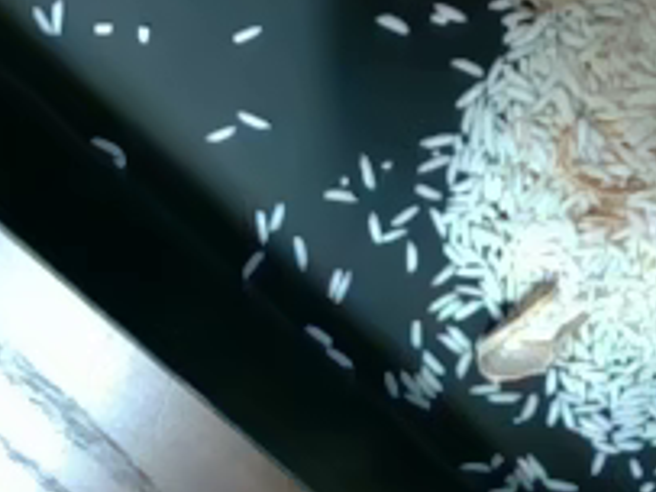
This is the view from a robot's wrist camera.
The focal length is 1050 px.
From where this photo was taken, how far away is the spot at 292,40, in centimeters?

20.7 cm.

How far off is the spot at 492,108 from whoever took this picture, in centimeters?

20.9 cm.

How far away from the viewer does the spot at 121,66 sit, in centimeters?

20.9 cm.

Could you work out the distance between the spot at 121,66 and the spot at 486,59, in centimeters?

7.3 cm.

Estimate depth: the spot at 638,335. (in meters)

0.221 m.

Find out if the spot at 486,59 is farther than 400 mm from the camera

Nope.

